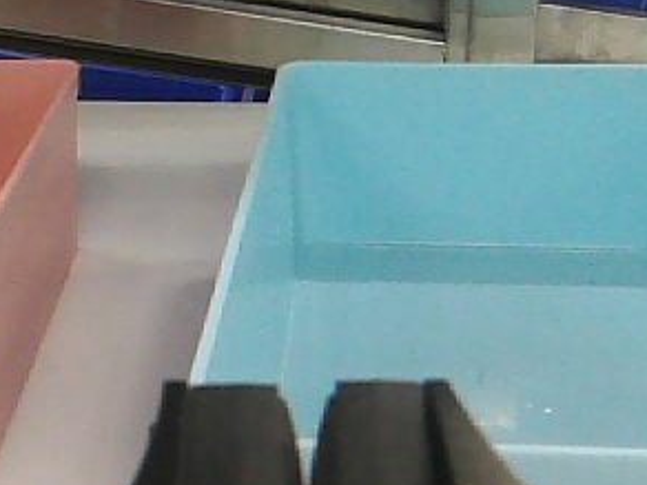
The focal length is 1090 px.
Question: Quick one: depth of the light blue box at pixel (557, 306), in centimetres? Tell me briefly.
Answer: Maybe 52.4 cm.

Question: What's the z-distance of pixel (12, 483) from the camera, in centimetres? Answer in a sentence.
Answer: That's 41.8 cm.

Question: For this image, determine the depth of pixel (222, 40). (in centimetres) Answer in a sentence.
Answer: The camera is 77.4 cm from pixel (222, 40).

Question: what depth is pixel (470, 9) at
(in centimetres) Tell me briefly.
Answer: Approximately 76.2 cm.

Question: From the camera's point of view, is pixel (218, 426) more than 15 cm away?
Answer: Nope.

